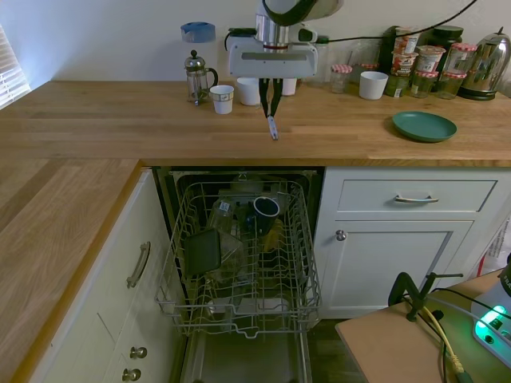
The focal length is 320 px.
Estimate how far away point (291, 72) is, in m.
0.715
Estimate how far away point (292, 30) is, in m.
0.646
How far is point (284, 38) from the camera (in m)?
0.651
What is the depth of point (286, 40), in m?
0.653
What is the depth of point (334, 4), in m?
0.570
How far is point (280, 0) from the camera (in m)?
0.507
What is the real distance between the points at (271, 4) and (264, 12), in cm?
11.7
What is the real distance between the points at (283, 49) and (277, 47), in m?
0.015
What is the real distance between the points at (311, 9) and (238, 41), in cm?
19.3
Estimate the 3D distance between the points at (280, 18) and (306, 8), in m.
0.047
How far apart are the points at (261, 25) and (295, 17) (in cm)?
14.3
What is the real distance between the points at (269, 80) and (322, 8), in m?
0.204
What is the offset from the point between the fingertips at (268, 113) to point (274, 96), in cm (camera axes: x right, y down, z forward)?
1.2, -3.3, -3.6
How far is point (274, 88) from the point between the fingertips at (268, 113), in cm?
6.8
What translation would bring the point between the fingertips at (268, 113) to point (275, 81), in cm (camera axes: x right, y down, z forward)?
1.2, -6.0, -5.6
